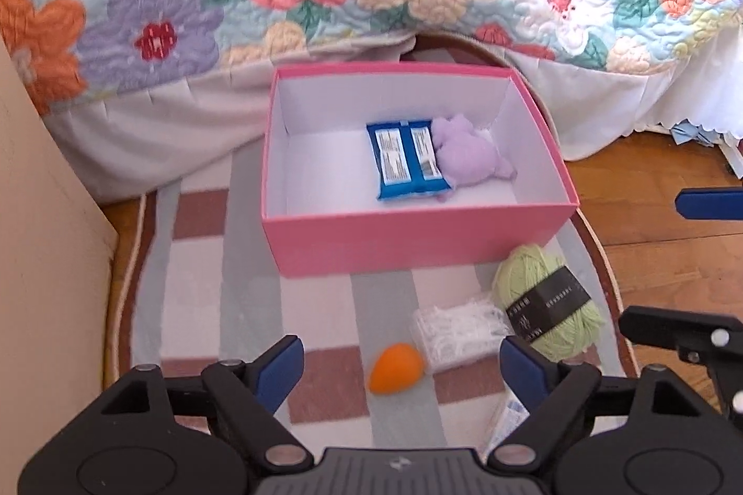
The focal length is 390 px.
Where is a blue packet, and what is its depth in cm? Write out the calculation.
Location: (406, 160)
Opposite edges: (376, 164), (434, 153)
Apparent span = sqrt((434 - 376)^2 + (164 - 153)^2) = 59 px
Actual span: about 6.8 cm
Depth = focal length * actual span / apparent span = 390 * 6.8 / 59 = 44.9 cm
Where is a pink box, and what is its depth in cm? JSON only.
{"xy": [421, 242], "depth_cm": 34.6}
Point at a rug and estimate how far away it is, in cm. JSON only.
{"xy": [321, 305], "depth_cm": 36.6}
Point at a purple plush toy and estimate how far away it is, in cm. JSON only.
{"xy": [470, 156], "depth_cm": 43.3}
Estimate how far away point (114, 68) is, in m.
0.284
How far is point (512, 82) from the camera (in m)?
0.423
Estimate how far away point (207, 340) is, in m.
0.332
